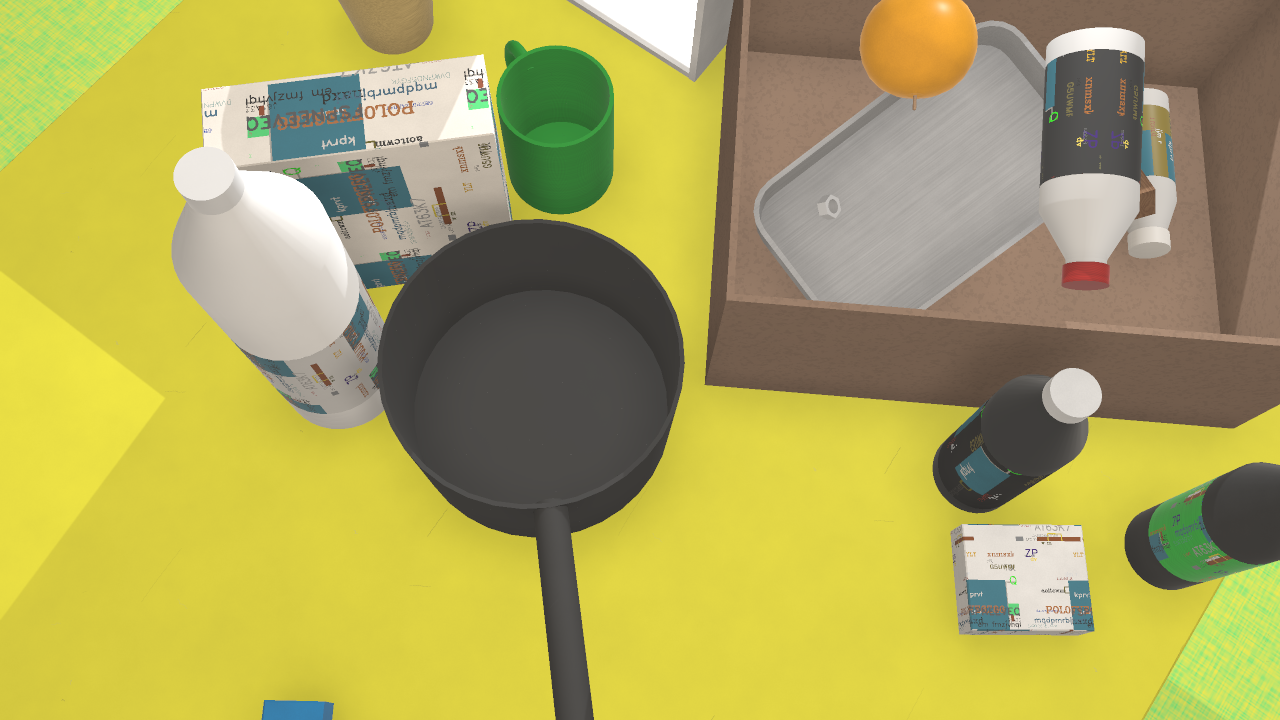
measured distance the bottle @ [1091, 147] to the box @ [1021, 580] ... 296mm
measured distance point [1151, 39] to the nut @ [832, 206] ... 291mm
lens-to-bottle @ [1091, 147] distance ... 743mm
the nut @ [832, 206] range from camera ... 870mm
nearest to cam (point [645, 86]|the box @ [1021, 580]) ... The box @ [1021, 580]
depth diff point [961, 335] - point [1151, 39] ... -173mm
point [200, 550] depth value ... 812mm
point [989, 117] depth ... 860mm
